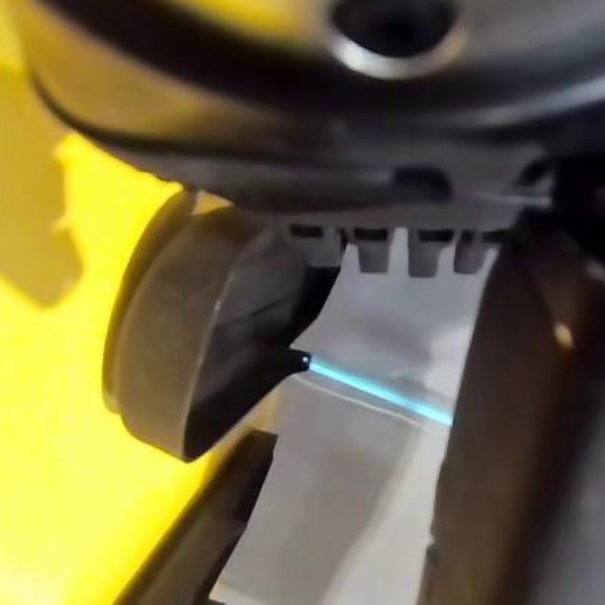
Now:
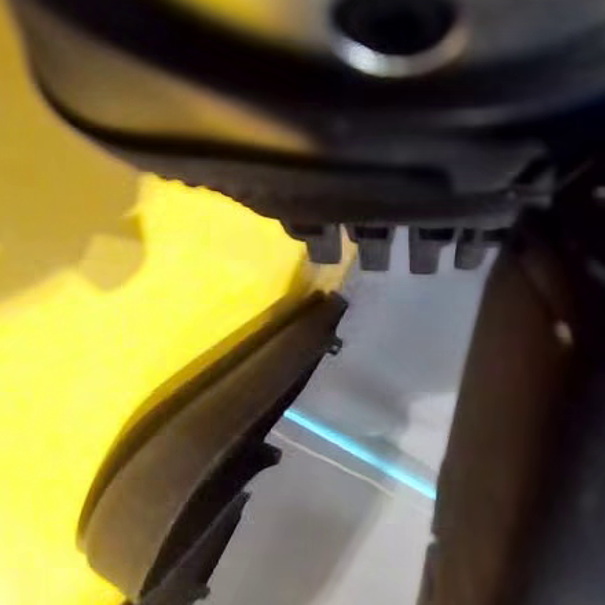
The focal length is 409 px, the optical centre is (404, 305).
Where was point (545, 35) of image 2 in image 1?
moved
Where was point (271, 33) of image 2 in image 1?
moved
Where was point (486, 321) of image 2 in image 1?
on the gripper
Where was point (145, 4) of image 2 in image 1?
on the gripper
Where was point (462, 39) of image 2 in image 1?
moved
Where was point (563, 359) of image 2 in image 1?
on the gripper
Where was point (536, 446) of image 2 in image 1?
on the gripper
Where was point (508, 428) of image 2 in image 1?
on the gripper
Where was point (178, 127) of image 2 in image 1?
on the gripper
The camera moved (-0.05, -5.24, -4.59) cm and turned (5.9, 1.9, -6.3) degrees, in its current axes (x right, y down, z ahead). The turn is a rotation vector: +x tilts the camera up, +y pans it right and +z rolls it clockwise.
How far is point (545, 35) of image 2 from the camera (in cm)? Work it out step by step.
Same point in image 1: it moved, so can't triangulate
Estimated depth ≈ 4.2 cm
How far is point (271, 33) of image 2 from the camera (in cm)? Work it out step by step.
Same point in image 1: it moved, so can't triangulate
Estimated depth ≈ 4.3 cm
